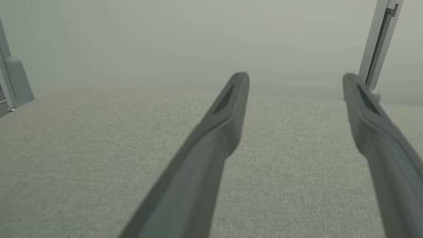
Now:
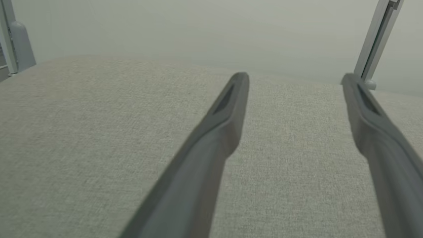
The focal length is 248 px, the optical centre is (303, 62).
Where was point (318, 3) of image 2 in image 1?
[313, 16]
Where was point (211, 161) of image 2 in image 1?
on the gripper
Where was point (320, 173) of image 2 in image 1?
[324, 208]
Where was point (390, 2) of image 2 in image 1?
[387, 9]
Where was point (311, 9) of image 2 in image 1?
[307, 23]
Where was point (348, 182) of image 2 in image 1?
[355, 215]
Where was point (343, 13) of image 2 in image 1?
[340, 25]
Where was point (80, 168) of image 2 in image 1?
[64, 221]
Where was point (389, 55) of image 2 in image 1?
[391, 63]
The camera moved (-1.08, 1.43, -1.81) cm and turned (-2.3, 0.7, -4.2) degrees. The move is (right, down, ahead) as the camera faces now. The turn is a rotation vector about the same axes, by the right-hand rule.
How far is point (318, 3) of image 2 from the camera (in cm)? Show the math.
Same point in image 1: (313, 16)
Lens distortion: small
Without the rotation = (313, 16) rotated by (2.3, -0.7, 4.2) degrees = (314, 6)
Disparity in x = 314 - 318 = -4 px, too small to triangulate
Depth by eye ~ 67.7 cm
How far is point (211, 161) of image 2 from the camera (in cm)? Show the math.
Same point in image 1: it moves with the camera, so can't triangulate
Depth by eye ~ 6.8 cm
